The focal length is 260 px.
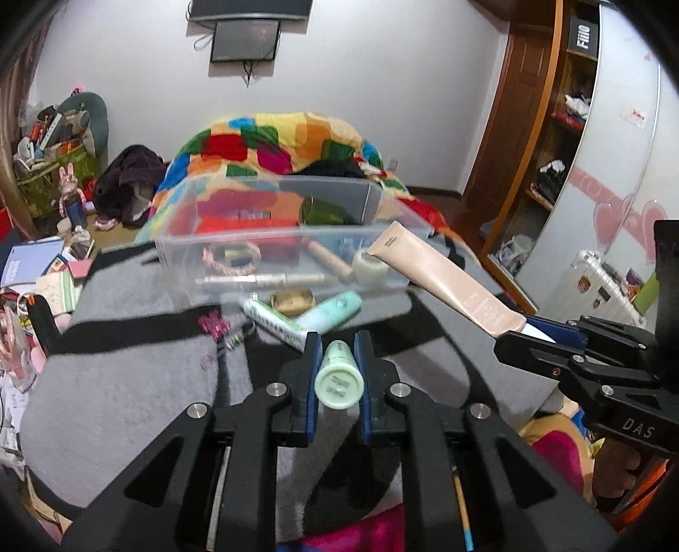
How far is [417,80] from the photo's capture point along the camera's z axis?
59.85 inches

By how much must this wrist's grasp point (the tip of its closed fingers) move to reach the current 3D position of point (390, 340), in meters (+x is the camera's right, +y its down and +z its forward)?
(0.044, 0.023, 0.089)

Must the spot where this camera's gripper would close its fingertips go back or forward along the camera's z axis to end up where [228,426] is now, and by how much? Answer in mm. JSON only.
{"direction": "back", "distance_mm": 67}

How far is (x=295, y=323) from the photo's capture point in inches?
8.09

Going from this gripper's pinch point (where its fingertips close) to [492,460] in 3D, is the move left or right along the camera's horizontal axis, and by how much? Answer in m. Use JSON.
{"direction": "right", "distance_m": 0.039}

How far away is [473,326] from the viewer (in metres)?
0.253

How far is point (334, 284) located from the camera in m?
0.257

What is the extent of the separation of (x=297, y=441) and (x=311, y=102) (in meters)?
1.869

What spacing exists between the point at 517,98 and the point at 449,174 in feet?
3.470

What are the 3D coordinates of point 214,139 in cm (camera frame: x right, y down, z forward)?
(-41.7, -44.7, 70.8)

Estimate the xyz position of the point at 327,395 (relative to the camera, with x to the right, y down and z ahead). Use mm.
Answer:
(-4, 38, 75)

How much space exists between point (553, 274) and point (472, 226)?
105.7 centimetres

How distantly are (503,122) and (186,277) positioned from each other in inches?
97.39

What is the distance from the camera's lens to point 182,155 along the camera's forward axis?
67.4 cm

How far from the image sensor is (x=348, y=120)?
5.416ft

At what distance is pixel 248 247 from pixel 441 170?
2454 millimetres

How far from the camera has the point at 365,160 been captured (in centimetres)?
99.7

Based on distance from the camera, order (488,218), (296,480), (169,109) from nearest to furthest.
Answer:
(296,480) → (169,109) → (488,218)

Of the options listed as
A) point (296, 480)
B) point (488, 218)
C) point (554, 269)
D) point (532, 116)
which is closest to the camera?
point (296, 480)

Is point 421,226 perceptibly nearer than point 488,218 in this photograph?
Yes

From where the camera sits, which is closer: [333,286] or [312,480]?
[312,480]

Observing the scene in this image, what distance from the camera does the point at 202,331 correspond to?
194 mm

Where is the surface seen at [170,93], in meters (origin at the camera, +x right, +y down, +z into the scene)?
(-1.062, -1.135, 1.076)

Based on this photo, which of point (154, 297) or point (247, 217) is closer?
point (154, 297)

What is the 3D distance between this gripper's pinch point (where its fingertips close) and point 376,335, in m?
0.100

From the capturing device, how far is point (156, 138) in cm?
123.5

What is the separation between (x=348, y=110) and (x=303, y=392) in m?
1.936
